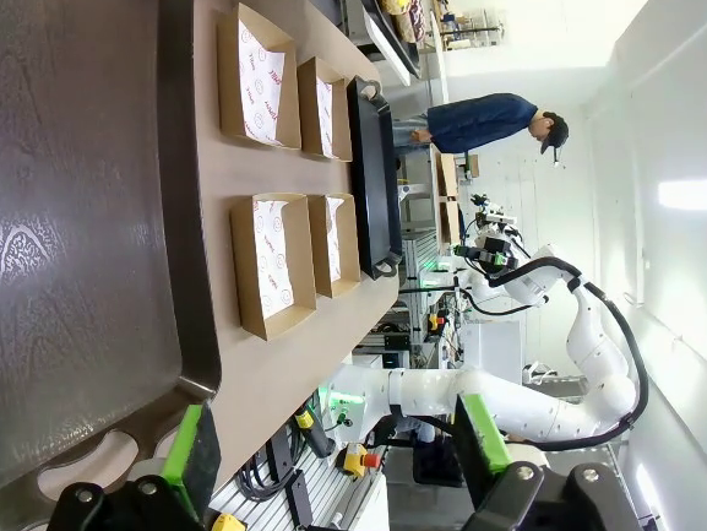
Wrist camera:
Estimate the extra distance from the camera to the surface at (647, 250) compared with the surface at (37, 196).
Answer: 3.0 metres
If I'm looking through this camera, how far away is the surface at (700, 122)?
Answer: 2.2 metres
Is the camera closer to the surface at (137, 389) than to the surface at (415, 225)? Write 1 for yes and 0 for no.
Answer: 1
So is the surface at (680, 307) further from the camera than 4 metres, would you say? Write 1 for yes and 0 for no.
Answer: 0
how far away is the surface at (137, 389) from the surface at (647, 250)
Answer: 4.0 metres
need distance the surface at (680, 307) to the surface at (37, 196)
Answer: 3.7 metres
